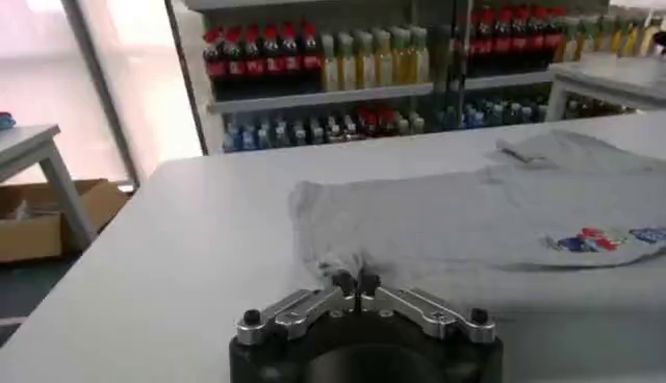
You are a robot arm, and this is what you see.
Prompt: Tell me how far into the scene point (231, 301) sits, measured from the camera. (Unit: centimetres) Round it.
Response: 32 centimetres or so.

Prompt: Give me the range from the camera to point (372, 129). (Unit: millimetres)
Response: It's about 1415 millimetres away.

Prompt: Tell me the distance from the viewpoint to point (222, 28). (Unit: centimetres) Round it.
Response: Around 139 centimetres.

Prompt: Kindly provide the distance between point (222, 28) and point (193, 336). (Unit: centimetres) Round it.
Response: roughly 140 centimetres

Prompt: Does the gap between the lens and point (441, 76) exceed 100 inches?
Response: No

